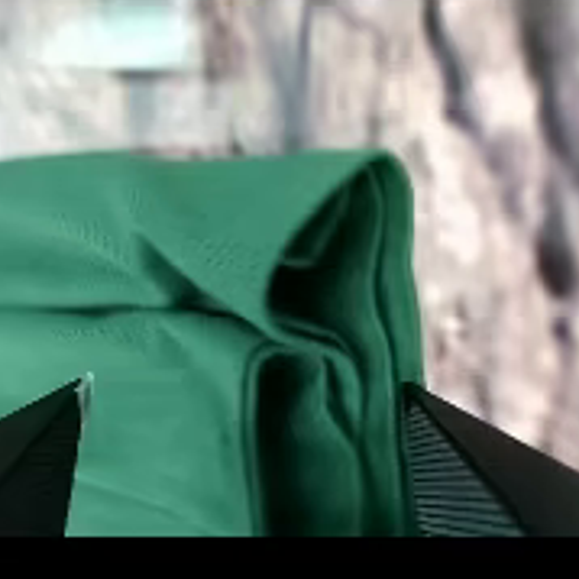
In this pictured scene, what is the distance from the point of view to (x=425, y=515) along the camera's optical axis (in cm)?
15.3

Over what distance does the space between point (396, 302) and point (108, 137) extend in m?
0.133

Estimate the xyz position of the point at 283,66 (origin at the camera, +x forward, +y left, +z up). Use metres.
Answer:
(0.223, 0.002, 0.066)

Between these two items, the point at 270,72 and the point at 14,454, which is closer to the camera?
the point at 14,454

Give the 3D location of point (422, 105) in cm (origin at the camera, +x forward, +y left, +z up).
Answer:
(19.7, -3.4, 4.8)

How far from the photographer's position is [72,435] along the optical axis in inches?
5.87

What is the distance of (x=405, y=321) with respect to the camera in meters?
0.211

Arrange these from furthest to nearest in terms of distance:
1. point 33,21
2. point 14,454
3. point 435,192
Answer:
1. point 33,21
2. point 435,192
3. point 14,454

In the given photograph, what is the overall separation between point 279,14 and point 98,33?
8.5 centimetres

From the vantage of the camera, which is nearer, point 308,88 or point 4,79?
point 308,88

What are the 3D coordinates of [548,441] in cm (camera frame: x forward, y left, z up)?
(19.2, -6.5, -3.8)

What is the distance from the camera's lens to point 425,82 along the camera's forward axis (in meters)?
0.196

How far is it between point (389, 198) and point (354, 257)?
0.77 inches

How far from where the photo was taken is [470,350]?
201 mm

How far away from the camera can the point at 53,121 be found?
0.297 m

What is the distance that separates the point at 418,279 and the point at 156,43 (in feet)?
0.406

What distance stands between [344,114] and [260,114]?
0.102ft

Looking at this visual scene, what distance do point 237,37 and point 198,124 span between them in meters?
0.032

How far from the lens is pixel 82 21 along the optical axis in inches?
10.82

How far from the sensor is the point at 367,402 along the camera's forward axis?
0.217 meters

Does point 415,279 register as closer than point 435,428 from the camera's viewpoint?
No

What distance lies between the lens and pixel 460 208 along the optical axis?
19.6 centimetres

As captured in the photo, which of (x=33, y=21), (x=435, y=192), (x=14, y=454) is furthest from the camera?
(x=33, y=21)
